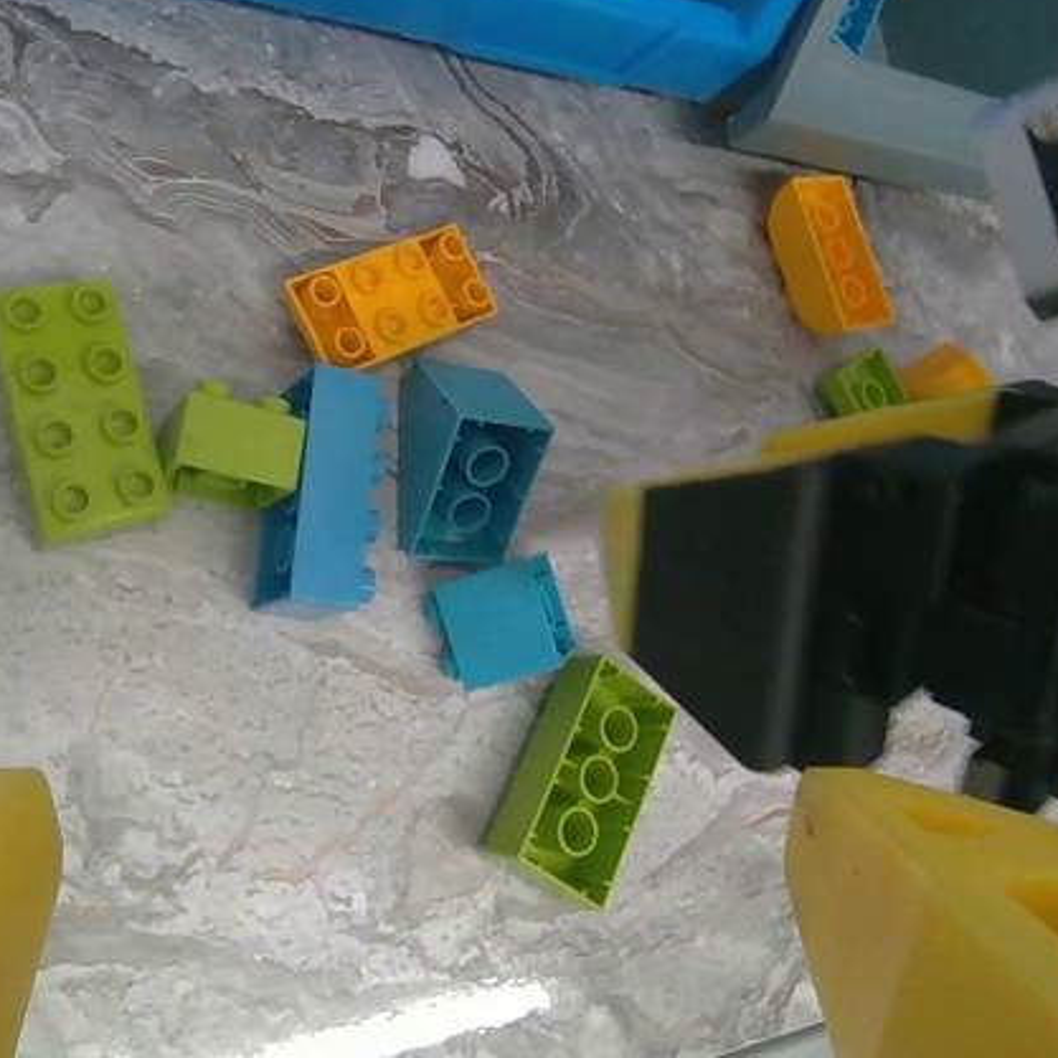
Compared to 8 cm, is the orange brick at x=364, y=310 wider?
no
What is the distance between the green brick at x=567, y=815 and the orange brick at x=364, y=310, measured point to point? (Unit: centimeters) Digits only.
15.4
